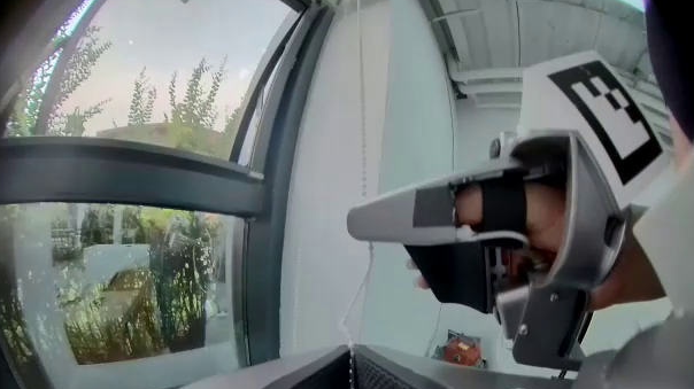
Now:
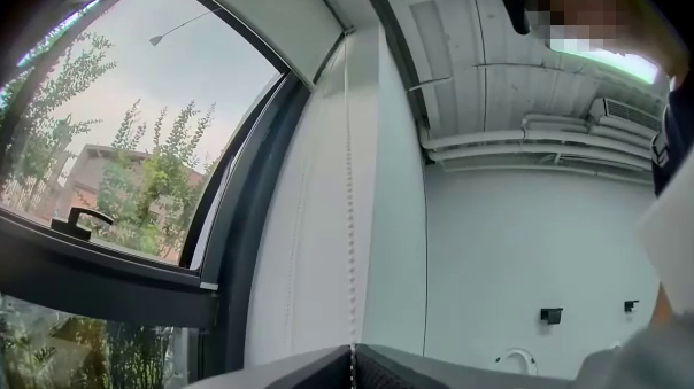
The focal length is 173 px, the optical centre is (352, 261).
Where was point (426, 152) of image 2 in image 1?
[457, 84]
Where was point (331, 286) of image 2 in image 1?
[356, 147]
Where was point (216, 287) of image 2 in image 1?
[262, 177]
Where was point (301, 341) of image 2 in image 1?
[332, 195]
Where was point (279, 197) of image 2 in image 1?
[311, 106]
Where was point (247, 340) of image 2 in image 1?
[287, 218]
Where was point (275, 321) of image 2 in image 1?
[311, 191]
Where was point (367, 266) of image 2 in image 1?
[381, 127]
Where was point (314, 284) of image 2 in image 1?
[342, 151]
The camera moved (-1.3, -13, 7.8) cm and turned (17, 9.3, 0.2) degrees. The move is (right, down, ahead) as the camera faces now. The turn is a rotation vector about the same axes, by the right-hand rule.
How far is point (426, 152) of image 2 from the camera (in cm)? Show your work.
Match in image 1: (457, 84)
Lens distortion: too large to triangulate
Depth ≈ 151.9 cm
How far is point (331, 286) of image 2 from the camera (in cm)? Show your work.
Match in image 1: (356, 147)
Lens distortion: too large to triangulate
Depth ≈ 20.6 cm
